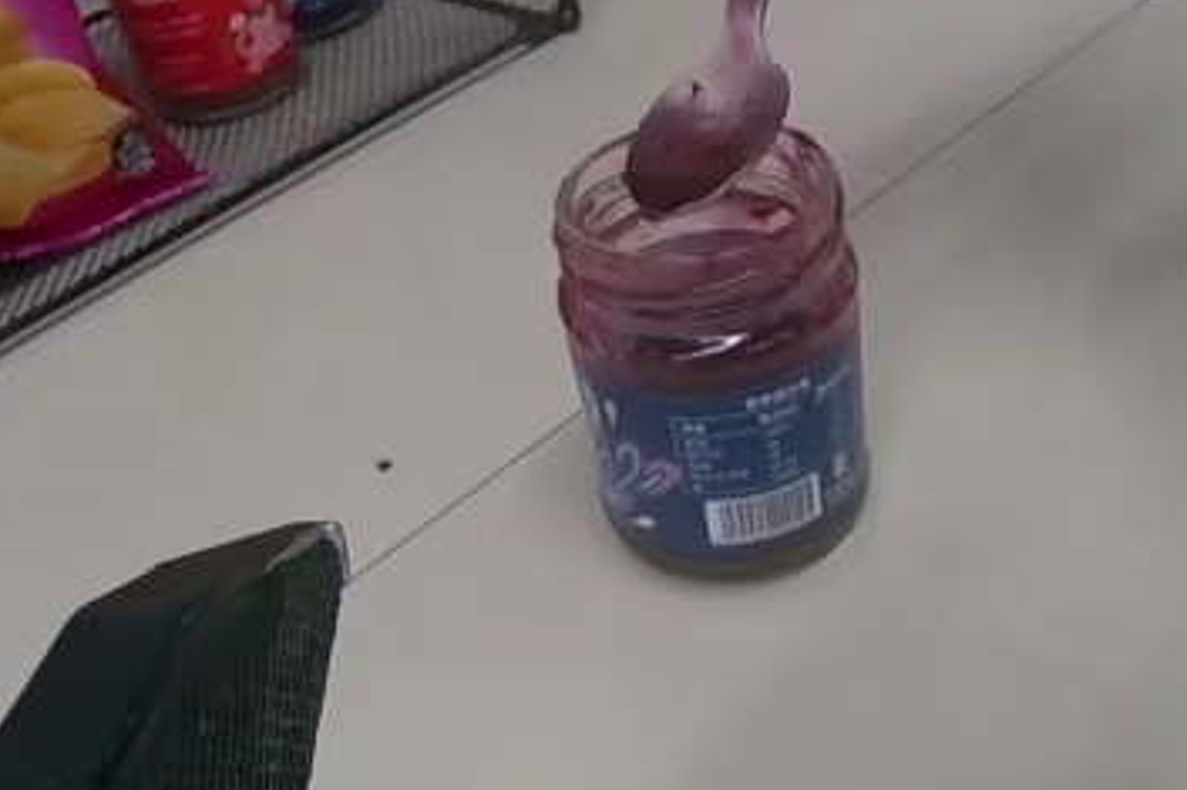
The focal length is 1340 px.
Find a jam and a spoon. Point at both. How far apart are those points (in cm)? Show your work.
Jam: pixel (711, 314), depth ≈ 23.5 cm
Spoon: pixel (717, 119), depth ≈ 23.7 cm
Offset in the image plane ≈ 3.5 cm
Depth offset = 23.7 − 23.5 = 0.2 cm
Straight-line distance = √(offset in the image plane² + depth offset²) = √(3.5² + 0.2²) = 3.5 cm
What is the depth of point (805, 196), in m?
0.242
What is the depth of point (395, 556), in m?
0.299
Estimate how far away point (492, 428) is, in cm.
32.8
